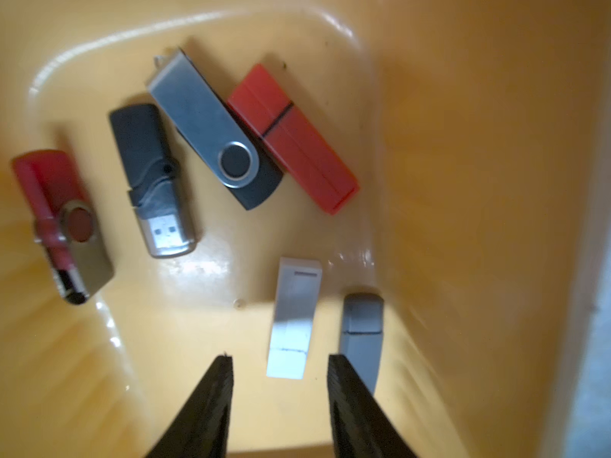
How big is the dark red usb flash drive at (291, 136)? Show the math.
Physical size: about 5.5 cm
Edge pixels: (241, 81), (348, 200)
Size in the image = sqrt((348 - 241)^2 + (200 - 81)^2) = 160 px
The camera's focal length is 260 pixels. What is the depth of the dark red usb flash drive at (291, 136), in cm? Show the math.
Distance = focal length * physical size / size in the image = 260 * 5.5 / 160 = 8.9 cm
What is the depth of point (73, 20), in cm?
8.1
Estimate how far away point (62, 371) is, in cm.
10.3
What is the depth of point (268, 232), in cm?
10.9
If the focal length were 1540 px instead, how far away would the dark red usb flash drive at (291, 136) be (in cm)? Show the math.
Distance = focal length * physical size / size in the image = 1540 * 5.5 / 160 = 52.9 cm
